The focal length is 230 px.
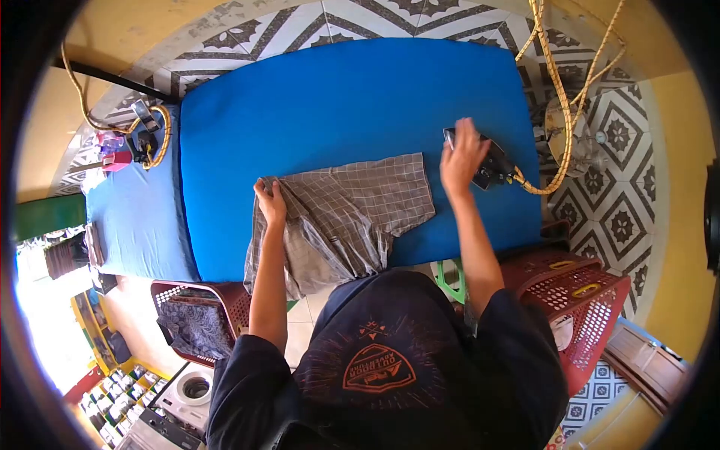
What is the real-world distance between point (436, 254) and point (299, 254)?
13.73 inches

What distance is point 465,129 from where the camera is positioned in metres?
0.462

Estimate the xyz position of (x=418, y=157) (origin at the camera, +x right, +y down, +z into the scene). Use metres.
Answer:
(0.127, -0.157, 0.579)

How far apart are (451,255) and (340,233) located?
0.284 metres

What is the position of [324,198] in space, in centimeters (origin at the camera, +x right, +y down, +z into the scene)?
(-11.6, -5.0, 59.1)

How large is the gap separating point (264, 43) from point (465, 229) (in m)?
0.713

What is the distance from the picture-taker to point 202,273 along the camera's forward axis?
628mm

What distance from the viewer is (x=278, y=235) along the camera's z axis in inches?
18.72

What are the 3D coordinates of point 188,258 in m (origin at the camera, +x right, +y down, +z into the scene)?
(-0.638, 0.144, 0.621)

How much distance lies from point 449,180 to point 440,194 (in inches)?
4.60

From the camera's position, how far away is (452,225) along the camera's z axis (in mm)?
544

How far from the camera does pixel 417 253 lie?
1.870 ft

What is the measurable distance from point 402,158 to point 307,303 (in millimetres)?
1214

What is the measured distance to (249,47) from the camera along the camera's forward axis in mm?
461

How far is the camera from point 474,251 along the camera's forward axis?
40.6cm

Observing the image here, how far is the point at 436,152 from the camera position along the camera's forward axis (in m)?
0.597

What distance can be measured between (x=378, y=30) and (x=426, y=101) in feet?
0.885

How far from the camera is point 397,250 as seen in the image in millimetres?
606
